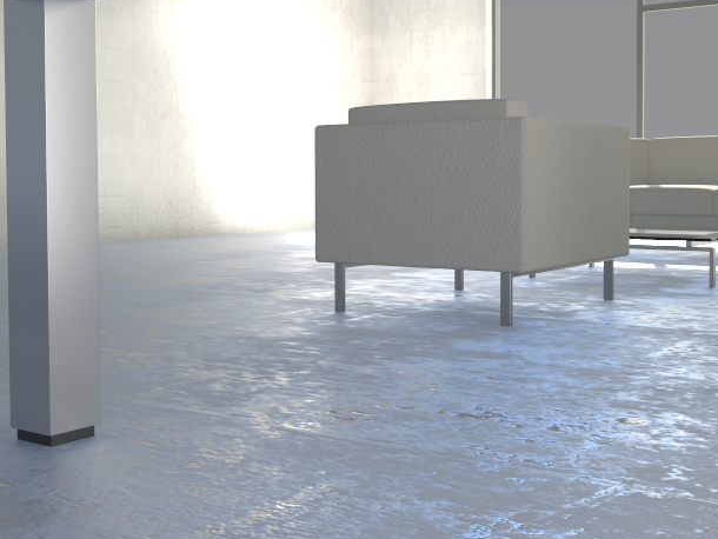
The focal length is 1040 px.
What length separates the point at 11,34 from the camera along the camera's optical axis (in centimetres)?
165

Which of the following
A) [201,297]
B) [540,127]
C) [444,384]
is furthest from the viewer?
[201,297]

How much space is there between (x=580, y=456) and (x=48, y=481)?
0.78 metres

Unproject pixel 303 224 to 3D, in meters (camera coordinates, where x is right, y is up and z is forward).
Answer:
(-0.47, 0.38, 8.75)

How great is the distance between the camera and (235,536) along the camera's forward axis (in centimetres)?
125

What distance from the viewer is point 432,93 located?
9051 mm

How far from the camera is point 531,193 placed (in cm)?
294

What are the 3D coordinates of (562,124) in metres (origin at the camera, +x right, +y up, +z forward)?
(0.60, 0.43, 3.09)

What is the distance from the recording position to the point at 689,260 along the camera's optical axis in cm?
528

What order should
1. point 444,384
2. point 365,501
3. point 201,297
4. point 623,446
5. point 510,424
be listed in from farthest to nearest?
point 201,297
point 444,384
point 510,424
point 623,446
point 365,501

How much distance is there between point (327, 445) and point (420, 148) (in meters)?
1.58

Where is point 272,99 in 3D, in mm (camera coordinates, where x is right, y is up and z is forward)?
(-697, 1370, 8344)

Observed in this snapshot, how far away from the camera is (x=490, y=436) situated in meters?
1.73

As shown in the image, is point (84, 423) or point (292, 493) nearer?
point (292, 493)

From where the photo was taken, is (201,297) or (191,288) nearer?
(201,297)

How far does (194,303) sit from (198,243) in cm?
340

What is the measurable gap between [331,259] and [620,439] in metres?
1.73

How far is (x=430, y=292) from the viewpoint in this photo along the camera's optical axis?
3.87 m

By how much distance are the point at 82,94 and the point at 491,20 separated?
7504 millimetres

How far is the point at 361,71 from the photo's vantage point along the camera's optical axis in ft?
30.6

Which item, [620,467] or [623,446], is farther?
[623,446]

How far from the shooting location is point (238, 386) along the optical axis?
2141 mm

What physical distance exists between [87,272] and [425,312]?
173 cm
